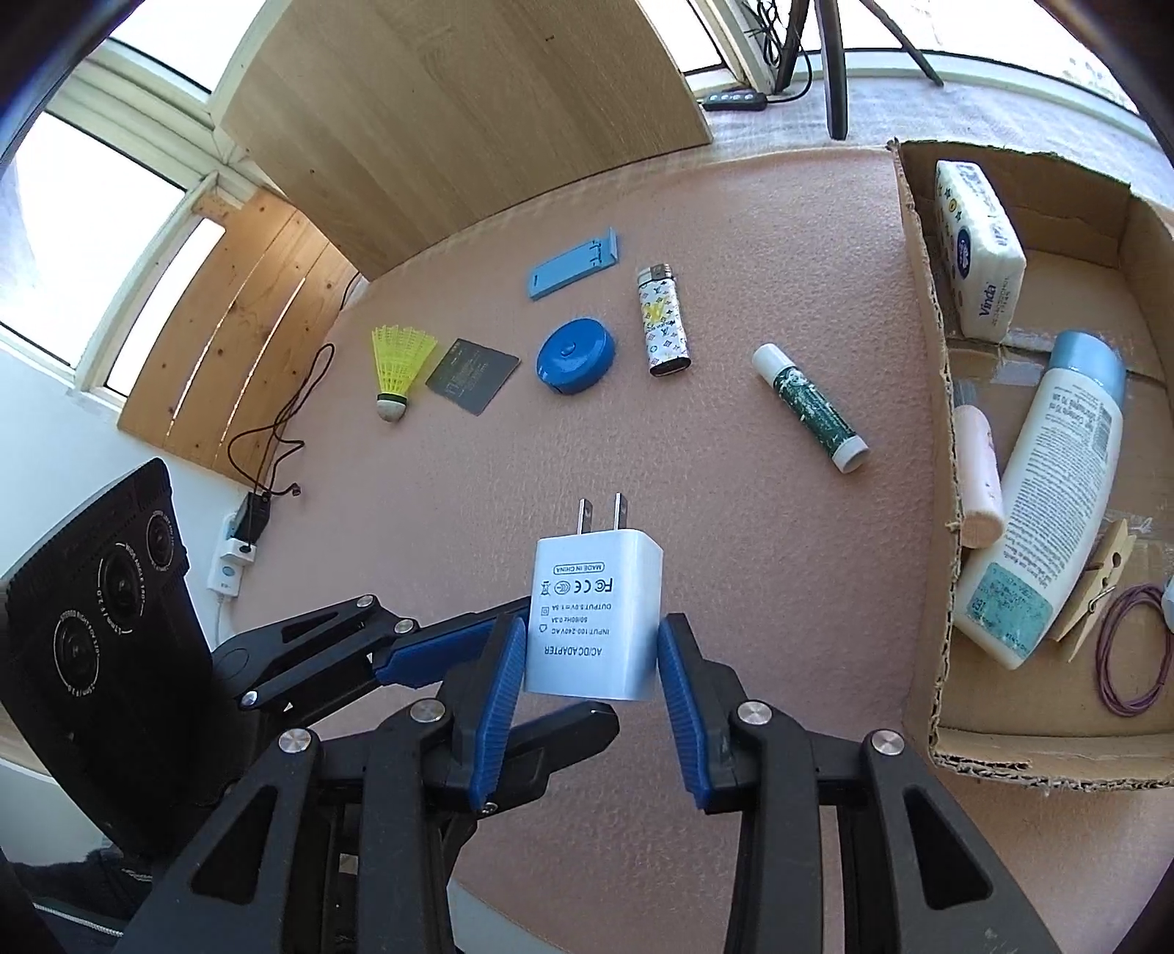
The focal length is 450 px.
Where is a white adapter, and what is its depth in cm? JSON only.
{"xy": [596, 584], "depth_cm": 11.9}
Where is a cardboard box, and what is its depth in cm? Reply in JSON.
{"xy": [955, 697], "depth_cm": 11.4}
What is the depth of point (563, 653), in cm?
11.7
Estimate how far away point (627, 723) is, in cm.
18.5
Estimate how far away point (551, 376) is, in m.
0.263
